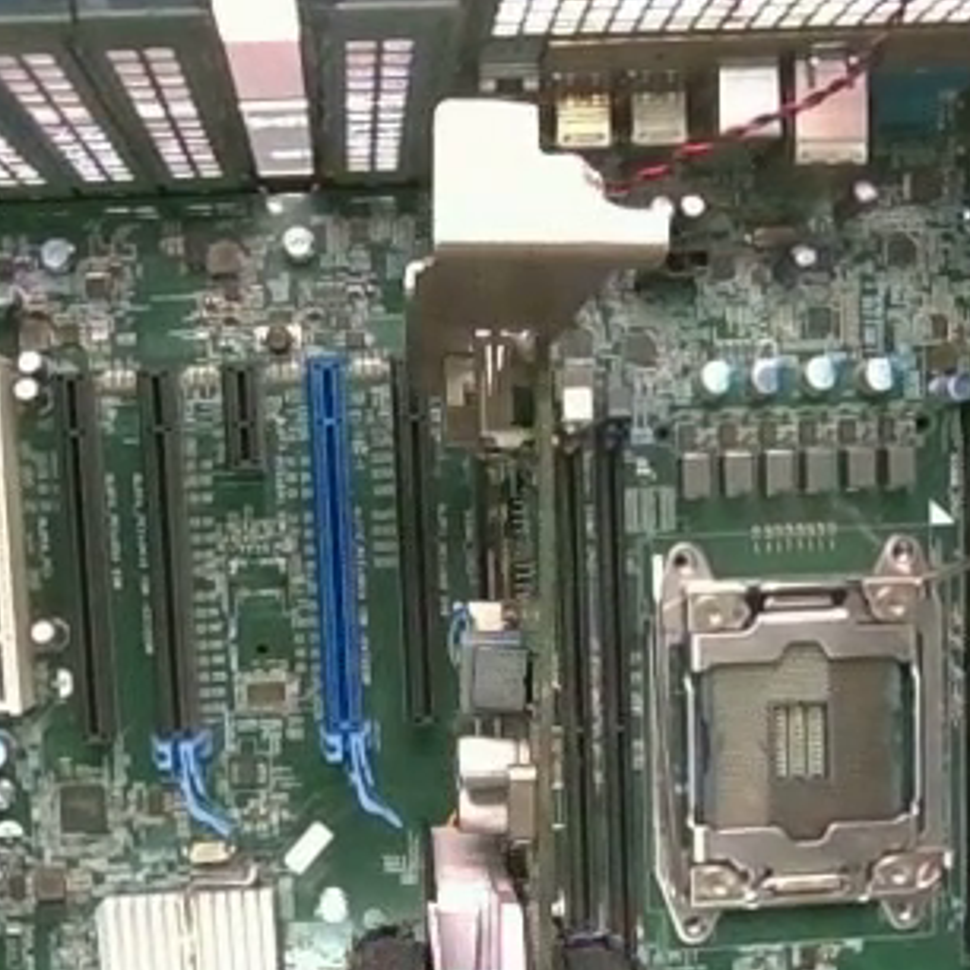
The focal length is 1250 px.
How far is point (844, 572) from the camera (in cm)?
31.5
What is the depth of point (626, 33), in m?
0.269
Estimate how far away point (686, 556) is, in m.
0.313
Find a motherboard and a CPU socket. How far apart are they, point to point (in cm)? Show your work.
Motherboard: at (743, 638), depth ≈ 31.2 cm
CPU socket: at (800, 692), depth ≈ 31.5 cm
Gap across the image ≈ 2.1 cm
Depth gap = 31.5 - 31.2 = 0.3 cm
Total distance = sqrt(gap across the image^2 + depth gap^2) = sqrt(2.1^2 + 0.3^2) = 2.1 cm
